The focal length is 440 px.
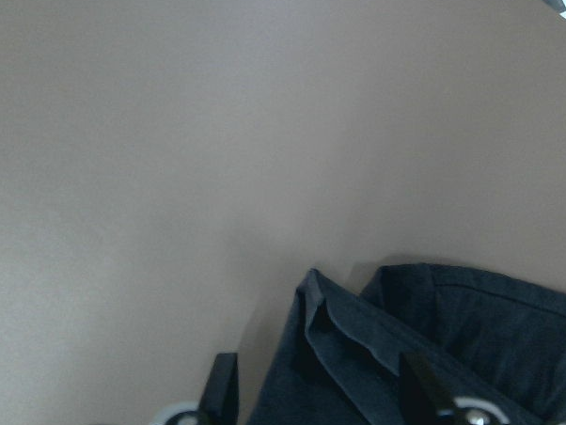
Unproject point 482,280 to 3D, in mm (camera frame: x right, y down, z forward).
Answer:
(123, 42, 269)

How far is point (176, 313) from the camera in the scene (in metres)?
0.216

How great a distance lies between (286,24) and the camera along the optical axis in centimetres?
27.9

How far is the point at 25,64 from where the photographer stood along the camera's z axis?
0.228 metres

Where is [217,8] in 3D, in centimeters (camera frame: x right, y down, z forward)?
(-4.0, -12.5, 26.9)

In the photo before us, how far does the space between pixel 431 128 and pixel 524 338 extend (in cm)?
14.5

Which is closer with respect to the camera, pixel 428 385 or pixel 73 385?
pixel 428 385

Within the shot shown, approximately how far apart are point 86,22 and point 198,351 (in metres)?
0.189

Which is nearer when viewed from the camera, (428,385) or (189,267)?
(428,385)

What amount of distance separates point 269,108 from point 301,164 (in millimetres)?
38

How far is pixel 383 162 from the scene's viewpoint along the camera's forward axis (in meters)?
0.271

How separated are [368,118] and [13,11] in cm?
20.8

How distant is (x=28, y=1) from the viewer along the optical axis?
23.8cm

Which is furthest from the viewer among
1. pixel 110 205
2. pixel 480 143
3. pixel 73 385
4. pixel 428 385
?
pixel 480 143

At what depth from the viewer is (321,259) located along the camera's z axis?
246 mm

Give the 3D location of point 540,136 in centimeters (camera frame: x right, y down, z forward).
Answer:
(18.4, -5.4, 31.2)

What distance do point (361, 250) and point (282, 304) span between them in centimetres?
5.7

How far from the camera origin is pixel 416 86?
294 mm

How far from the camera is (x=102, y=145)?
22.9 cm

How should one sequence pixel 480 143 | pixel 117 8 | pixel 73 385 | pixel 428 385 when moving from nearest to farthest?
pixel 428 385, pixel 73 385, pixel 117 8, pixel 480 143

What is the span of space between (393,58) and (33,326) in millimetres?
262

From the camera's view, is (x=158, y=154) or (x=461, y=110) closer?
(x=158, y=154)

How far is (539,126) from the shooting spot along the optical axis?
1.030 feet
